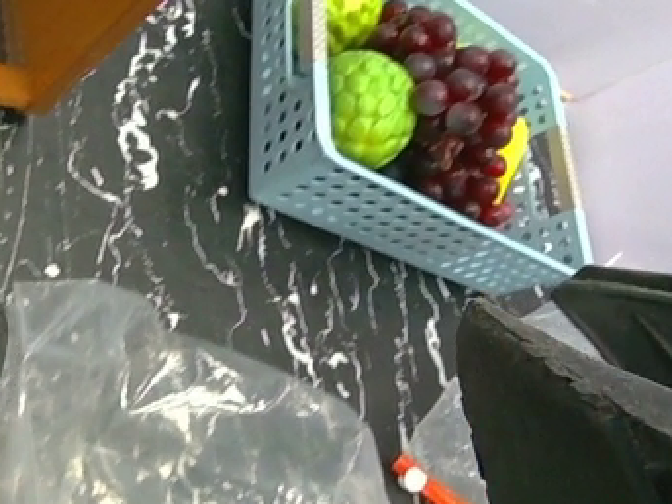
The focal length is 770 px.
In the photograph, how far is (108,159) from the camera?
1.391ft

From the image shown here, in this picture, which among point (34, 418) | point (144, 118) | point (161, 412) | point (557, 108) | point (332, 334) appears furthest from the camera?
point (557, 108)

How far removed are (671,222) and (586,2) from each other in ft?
0.816

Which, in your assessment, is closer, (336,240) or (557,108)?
(336,240)

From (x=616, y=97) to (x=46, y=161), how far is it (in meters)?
0.713

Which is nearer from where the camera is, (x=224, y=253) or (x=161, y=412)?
(x=161, y=412)

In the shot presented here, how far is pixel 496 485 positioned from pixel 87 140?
0.346 meters

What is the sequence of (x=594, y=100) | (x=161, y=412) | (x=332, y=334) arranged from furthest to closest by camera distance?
(x=594, y=100) → (x=332, y=334) → (x=161, y=412)

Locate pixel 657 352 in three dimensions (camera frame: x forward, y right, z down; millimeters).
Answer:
(364, 141, 44)

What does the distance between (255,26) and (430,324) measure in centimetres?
25.6

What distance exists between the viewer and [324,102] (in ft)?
1.463

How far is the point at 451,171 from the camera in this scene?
50.9 centimetres

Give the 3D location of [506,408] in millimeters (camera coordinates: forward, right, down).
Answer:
(127, 27, 25)

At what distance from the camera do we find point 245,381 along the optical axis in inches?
12.97

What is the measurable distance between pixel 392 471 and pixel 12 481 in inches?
11.92

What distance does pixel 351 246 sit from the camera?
55.7 centimetres

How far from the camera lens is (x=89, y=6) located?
0.336 metres

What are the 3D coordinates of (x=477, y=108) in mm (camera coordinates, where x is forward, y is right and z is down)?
(462, 82, -84)

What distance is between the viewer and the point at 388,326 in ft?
1.833

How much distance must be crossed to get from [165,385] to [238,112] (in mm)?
253

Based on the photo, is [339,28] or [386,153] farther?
[339,28]

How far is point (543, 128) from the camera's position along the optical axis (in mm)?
683

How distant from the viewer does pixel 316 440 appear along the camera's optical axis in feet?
1.082
